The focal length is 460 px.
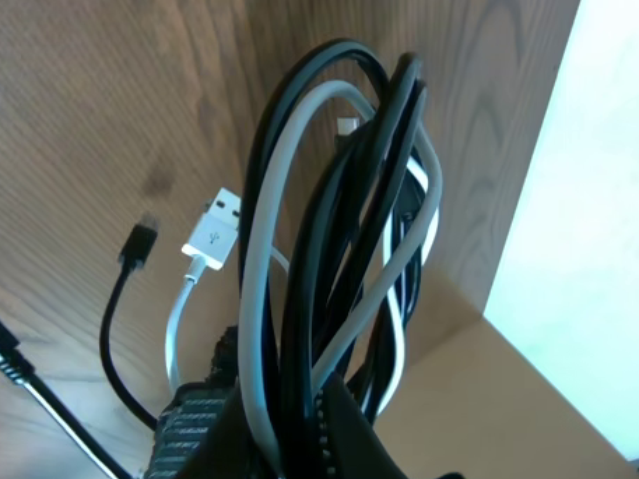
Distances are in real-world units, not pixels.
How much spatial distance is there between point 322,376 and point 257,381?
0.01m

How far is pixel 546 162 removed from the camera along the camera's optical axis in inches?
22.60

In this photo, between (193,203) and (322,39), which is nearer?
(322,39)

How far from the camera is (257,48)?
10.41 inches

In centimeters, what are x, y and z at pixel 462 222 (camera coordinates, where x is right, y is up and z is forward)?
(18.6, 2.2, 60.9)

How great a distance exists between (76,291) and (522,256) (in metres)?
0.66

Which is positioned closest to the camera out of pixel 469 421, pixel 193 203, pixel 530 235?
pixel 193 203

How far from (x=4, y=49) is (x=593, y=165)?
544 millimetres

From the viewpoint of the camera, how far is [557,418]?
35.58 inches

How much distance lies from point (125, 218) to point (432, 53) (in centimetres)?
25.7

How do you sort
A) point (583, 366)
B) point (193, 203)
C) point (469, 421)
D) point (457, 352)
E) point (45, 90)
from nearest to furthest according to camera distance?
point (45, 90), point (193, 203), point (583, 366), point (469, 421), point (457, 352)

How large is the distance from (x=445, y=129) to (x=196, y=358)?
34.0cm

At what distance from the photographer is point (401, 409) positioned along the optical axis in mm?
965

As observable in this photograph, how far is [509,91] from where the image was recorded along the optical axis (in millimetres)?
450

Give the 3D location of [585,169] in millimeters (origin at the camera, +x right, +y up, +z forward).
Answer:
(299, 79, 528)

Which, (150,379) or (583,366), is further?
(583,366)

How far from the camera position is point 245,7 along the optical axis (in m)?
0.24

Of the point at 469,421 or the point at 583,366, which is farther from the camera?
the point at 469,421

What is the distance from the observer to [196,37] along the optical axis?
0.24 metres

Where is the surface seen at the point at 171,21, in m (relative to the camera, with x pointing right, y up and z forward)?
(-0.076, 0.111, 0.226)

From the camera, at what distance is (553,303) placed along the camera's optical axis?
2.470ft

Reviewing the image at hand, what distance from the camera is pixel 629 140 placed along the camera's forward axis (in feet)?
1.50
